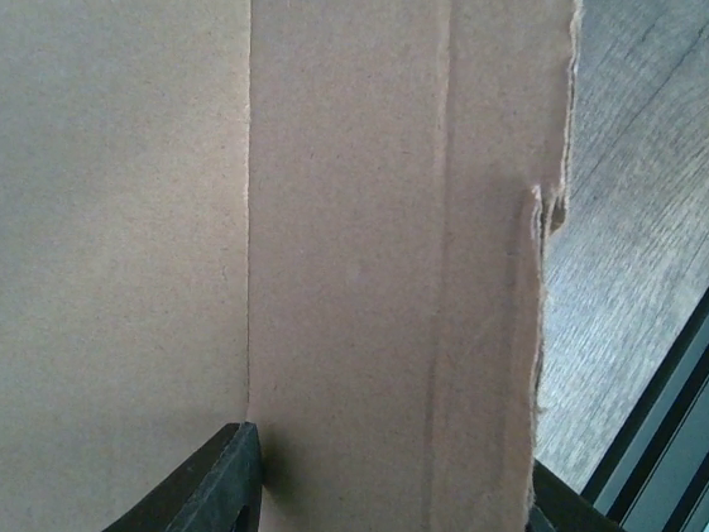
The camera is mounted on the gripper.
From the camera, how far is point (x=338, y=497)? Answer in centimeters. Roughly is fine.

9 centimeters, roughly.

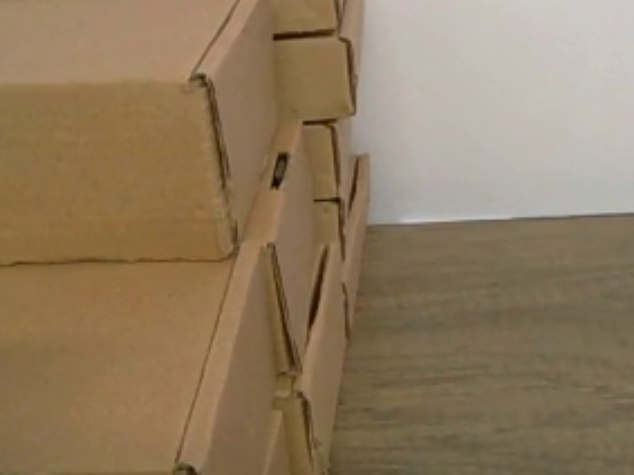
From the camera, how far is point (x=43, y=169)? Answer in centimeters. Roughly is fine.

24 centimeters, roughly.

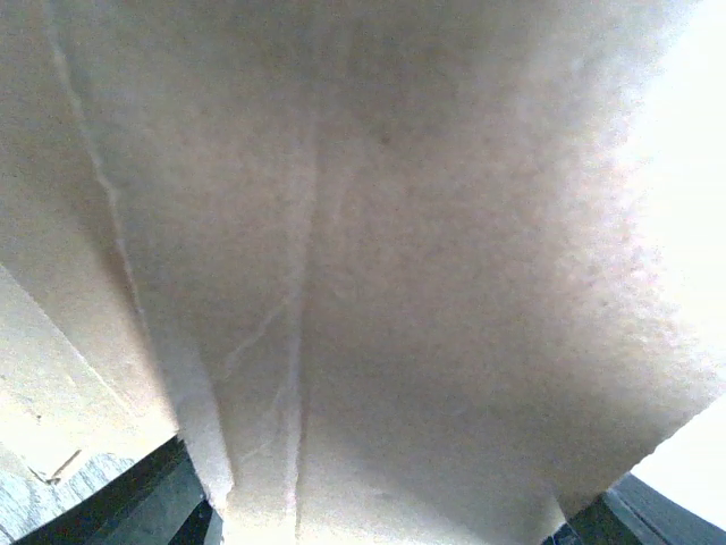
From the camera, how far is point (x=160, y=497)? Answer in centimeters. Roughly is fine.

6 centimeters, roughly.

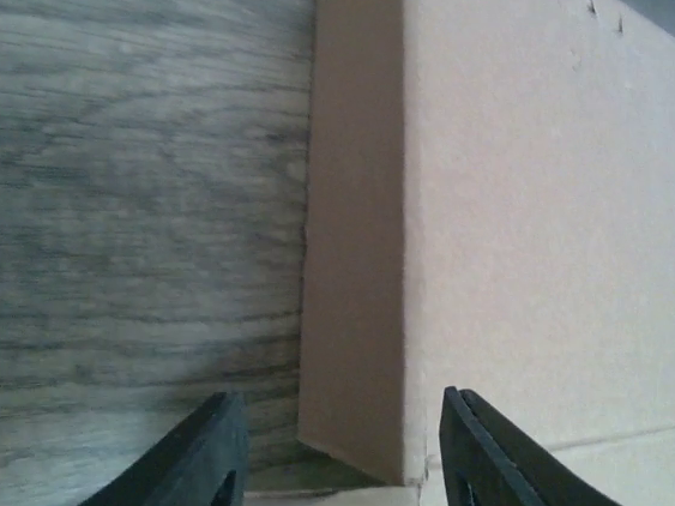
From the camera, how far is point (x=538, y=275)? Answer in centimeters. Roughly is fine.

15 centimeters, roughly.

